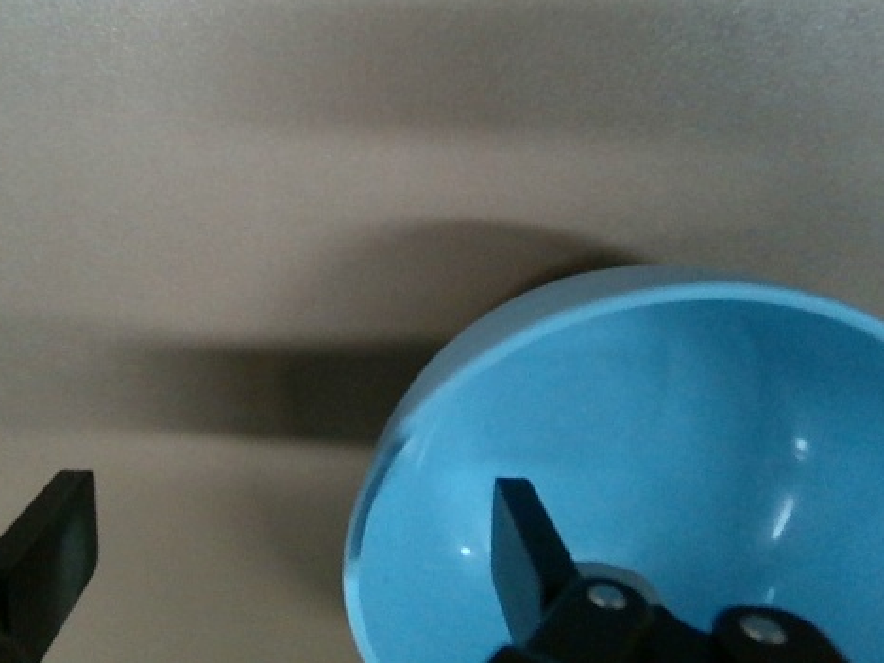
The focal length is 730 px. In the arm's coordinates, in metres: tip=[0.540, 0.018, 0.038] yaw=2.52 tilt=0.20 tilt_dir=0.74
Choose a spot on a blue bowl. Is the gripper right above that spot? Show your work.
Blue bowl: pixel (731, 407)
Going straight down, the gripper lands at: (309, 420)
Gap right in the image: about 0.113 m
Gap up in the image: about 0.007 m
Image right, in the arm's axes = (cos(yaw), sin(yaw)) = (cos(2.52), sin(2.52)) = (-0.813, 0.582)
Image up, in the arm's axes = (-sin(yaw), cos(yaw)) = (-0.582, -0.813)
Move = gap right * image right + gap up * image up = 0.113 * (-0.813, 0.582) + 0.007 * (-0.582, -0.813) = (-0.096, 0.060) m
New position = tip + move = (0.540, 0.018) + (-0.096, 0.060) = (0.444, 0.078) m
Distance to move = sqrt((-0.096)^2 + 0.060^2) = 0.113 m
Lined up (within 0.02 m)? 0.113 >= 0.02, so no
